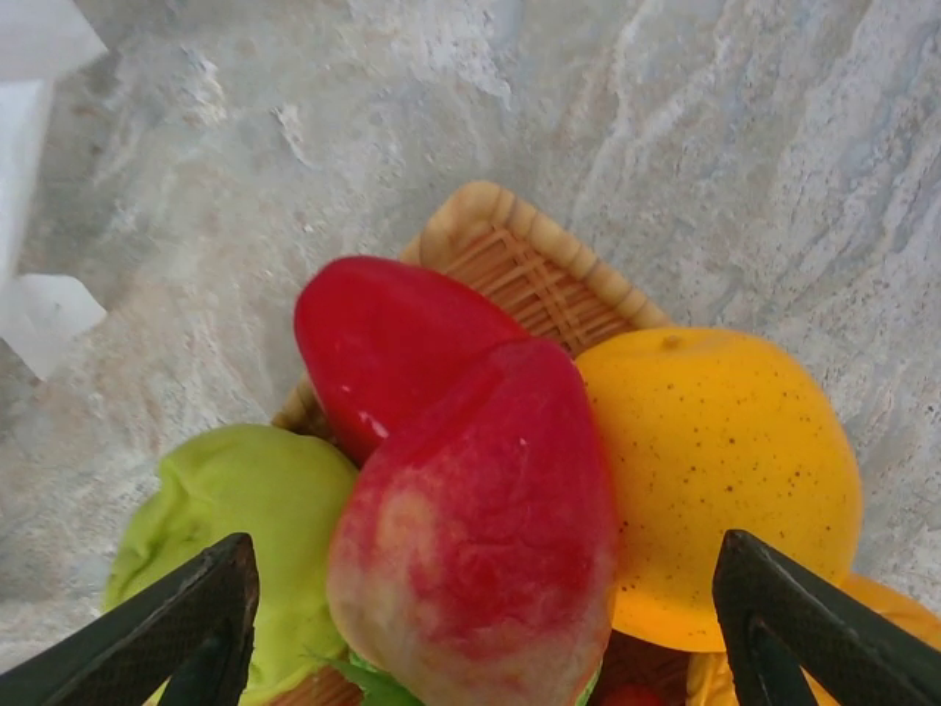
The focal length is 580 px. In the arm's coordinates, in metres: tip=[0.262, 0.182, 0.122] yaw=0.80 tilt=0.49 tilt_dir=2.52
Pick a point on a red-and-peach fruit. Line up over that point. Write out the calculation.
Red-and-peach fruit: at (471, 515)
Spot straight below the gripper: (489, 560)
Error right in the picture ≈ -0.003 m
Error up in the picture ≈ 0.007 m
Picture right, in the arm's axes = (cos(yaw), sin(yaw)) = (cos(0.80), sin(0.80)) = (0.697, 0.717)
Picture up, in the arm's axes = (-sin(yaw), cos(yaw)) = (-0.717, 0.697)
Move = error right · picture right + error up · picture up = -0.003 · (0.697, 0.717) + 0.007 · (-0.717, 0.697) = (-0.007, 0.003) m
Goal = tip + move = (0.262, 0.182) + (-0.007, 0.003) = (0.255, 0.185) m
Length of the move = √((-0.007)² + 0.003²) = 0.008 m
Lined up already (within 0.02 m)? 0.008 < 0.02, so yes
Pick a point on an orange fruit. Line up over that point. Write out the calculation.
Orange fruit: at (721, 456)
Spot straight below the gripper: (489, 560)
Error right in the picture ≈ 0.048 m
Error up in the picture ≈ 0.014 m
Picture right, in the arm's axes = (cos(yaw), sin(yaw)) = (cos(0.80), sin(0.80)) = (0.697, 0.717)
Picture up, in the arm's axes = (-sin(yaw), cos(yaw)) = (-0.717, 0.697)
Move = error right · picture right + error up · picture up = 0.048 · (0.697, 0.717) + 0.014 · (-0.717, 0.697) = (0.023, 0.044) m
Goal = tip + move = (0.262, 0.182) + (0.023, 0.044) = (0.285, 0.226) m
Length of the move = √(0.023² + 0.044²) = 0.050 m
Lined up already (within 0.02 m)? 0.050 ≥ 0.02, so no
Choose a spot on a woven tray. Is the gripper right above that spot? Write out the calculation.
Woven tray: at (500, 221)
Spot straight below the gripper: (489, 560)
Error right in the picture ≈ 0.000 m
Error up in the picture ≈ 0.076 m
Picture right, in the arm's axes = (cos(yaw), sin(yaw)) = (cos(0.80), sin(0.80)) = (0.697, 0.717)
Picture up, in the arm's axes = (-sin(yaw), cos(yaw)) = (-0.717, 0.697)
Move = error right · picture right + error up · picture up = 0.000 · (0.697, 0.717) + 0.076 · (-0.717, 0.697) = (-0.054, 0.053) m
Goal = tip + move = (0.262, 0.182) + (-0.054, 0.053) = (0.208, 0.235) m
Length of the move = √((-0.054)² + 0.053²) = 0.076 m
Lined up (within 0.02 m)? 0.076 ≥ 0.02, so no
